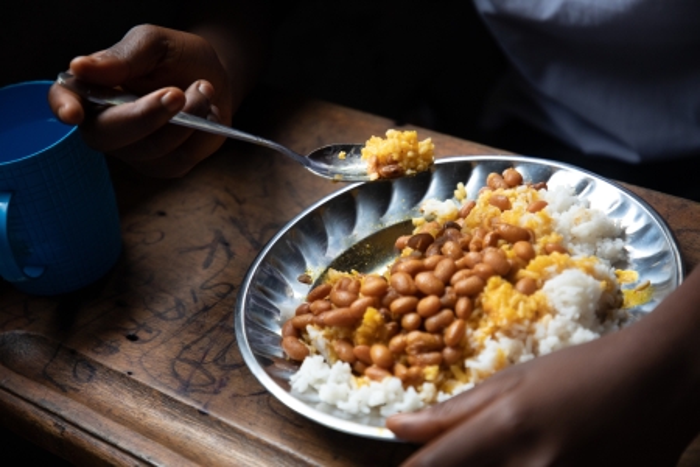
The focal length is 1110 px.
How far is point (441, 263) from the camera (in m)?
0.52
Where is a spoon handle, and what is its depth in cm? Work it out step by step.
Location: (178, 119)
Edges: (56, 81), (308, 162)
Apparent span = √((308 - 56)² + (162 - 81)²) = 265 px
Physical span ≈ 13.0 cm
Depth = focal length · physical span / apparent span = 1110 · 13.0 / 265 = 54.5 cm
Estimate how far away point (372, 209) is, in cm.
59.8
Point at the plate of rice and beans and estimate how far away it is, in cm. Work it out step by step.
Location: (444, 284)
Edges: (238, 343), (665, 224)
Apparent span = √((665 - 238)² + (343 - 224)²) = 443 px
Physical span ≈ 20.7 cm
Depth = focal length · physical span / apparent span = 1110 · 20.7 / 443 = 51.9 cm
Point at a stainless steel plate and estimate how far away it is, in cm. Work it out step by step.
Location: (372, 249)
Edges: (238, 302), (637, 196)
Apparent span = √((637 - 238)² + (302 - 196)²) = 413 px
Physical span ≈ 21.4 cm
Depth = focal length · physical span / apparent span = 1110 · 21.4 / 413 = 57.5 cm
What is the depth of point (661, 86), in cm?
64.6
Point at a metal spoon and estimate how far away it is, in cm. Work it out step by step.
Location: (311, 161)
Edges: (56, 80), (367, 176)
Apparent span = √((367 - 56)² + (176 - 80)²) = 325 px
Physical span ≈ 17.3 cm
Depth = focal length · physical span / apparent span = 1110 · 17.3 / 325 = 59.1 cm
